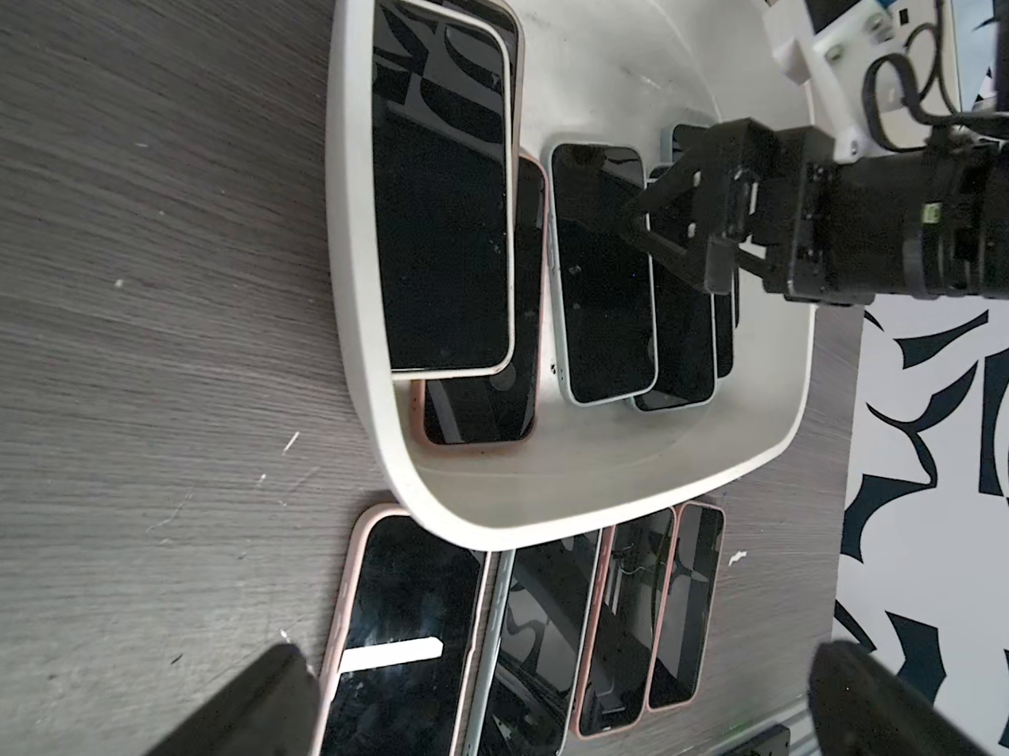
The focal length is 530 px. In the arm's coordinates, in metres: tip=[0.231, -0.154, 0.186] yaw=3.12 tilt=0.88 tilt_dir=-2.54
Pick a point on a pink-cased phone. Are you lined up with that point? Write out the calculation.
Pink-cased phone: at (376, 512)
Going straight down, the gripper lands at: (257, 506)
Gap right in the picture ≈ 0.049 m
Gap up in the picture ≈ -0.010 m
Picture right, in the arm's axes = (cos(yaw), sin(yaw)) = (cos(3.12), sin(3.12)) = (-1.000, 0.022)
Picture up, in the arm's axes = (-sin(yaw), cos(yaw)) = (-0.022, -1.000)
Move = gap right × picture right + gap up × picture up = 0.049 × (-1.000, 0.022) + (-0.010) × (-0.022, -1.000) = (-0.049, 0.011) m
New position = tip + move = (0.231, -0.154) + (-0.049, 0.011) = (0.182, -0.143) m
Length of the move = √((-0.049)² + 0.011²) = 0.050 m
Lined up (within 0.02 m)? 0.050 ≥ 0.02, so no
